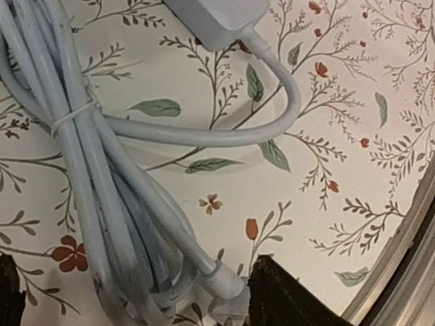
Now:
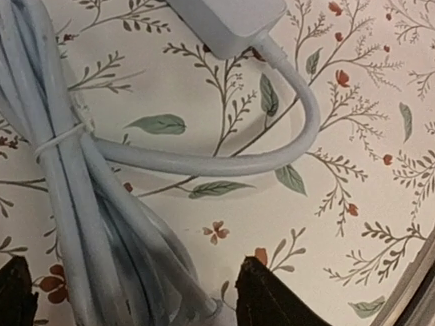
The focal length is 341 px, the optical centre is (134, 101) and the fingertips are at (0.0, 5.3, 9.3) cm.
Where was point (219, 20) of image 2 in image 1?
[210, 15]
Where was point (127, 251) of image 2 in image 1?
[132, 219]
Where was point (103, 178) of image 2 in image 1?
[114, 149]
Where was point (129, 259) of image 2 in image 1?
[134, 226]
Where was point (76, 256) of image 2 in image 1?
[92, 221]
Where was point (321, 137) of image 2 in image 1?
[302, 121]
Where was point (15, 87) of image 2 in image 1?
[34, 68]
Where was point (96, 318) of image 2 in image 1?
[111, 279]
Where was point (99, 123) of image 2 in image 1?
[103, 106]
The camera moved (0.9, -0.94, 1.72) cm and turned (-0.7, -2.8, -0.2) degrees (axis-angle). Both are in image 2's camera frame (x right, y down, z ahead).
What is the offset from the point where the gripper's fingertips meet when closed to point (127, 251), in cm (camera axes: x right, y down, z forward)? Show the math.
In image 1: (132, 219)
Lens distortion: too large to triangulate
Depth by eye ≈ 12.1 cm
Right of the camera ≈ -0.3 cm
Down from the camera ≈ 5.7 cm
From the fingertips = (right, down, depth) − fingertips = (-0.3, 5.7, 12.1) − (0.0, 5.3, 9.3) = (-0.3, 0.4, 2.8) cm
If I closed now, would that point be between the fingertips? no
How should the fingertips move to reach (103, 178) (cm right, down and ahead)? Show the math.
In image 1: (114, 149)
Lens distortion: small
With the camera's turn undone = (114, 149) rotated by (0.7, 2.8, 0.2) degrees = (131, 145)
Parallax in y = 145 − 178 = -33 px
Pixels from centre = 145 − 101 = 44 px
Depth = (focal length × move down − pixels from centre × move ahead) / parallax = (341 × (-0.94) − 44 × 1.72) / (-33) = (-320.54 − 75.68) / (-33) = -396.22 / (-33) = 12.0 cm
Right of the camera = (x − centre x) × depth / focal length = (103 − 134) × 12.0 / 341 = -1.1 cm
Down from the camera = (y − centre y) × depth / focal length = (178 − 101) × 12.0 / 341 = 2.7 cm
From the fingertips = (right, down, depth) − fingertips = (-1.1, 2.7, 12.0) − (0.0, 5.3, 9.3) = (-1.1, -2.6, 2.7) cm
If I closed now, would that point be between the fingertips? no
